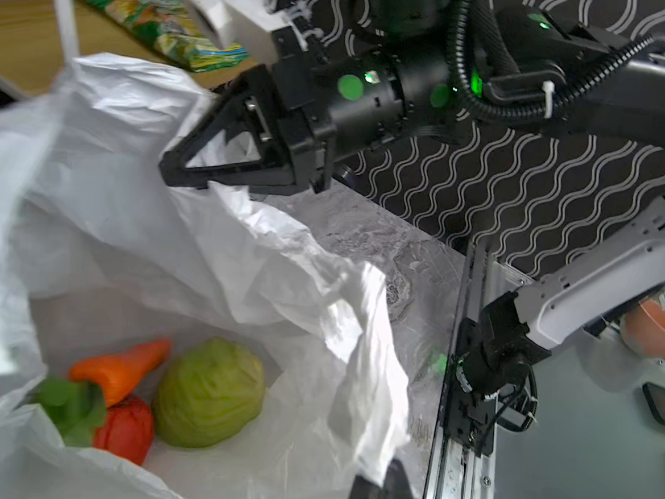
Query: Is point 287,232 or point 157,173 the nearer one?
A. point 157,173
B. point 287,232
Result: B
Query: How far is point 380,82 from where the picture was taken?
A. 24 cm
B. 45 cm
Result: A
Query: Say the depth of point 378,177.
A. 36 cm
B. 17 cm
C. 8 cm
D. 77 cm
Result: D
